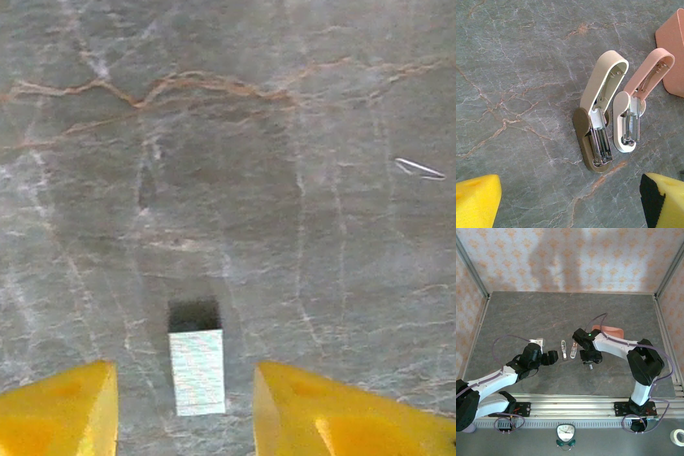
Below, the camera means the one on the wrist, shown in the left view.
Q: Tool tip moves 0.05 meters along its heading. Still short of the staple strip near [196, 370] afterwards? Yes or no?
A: No.
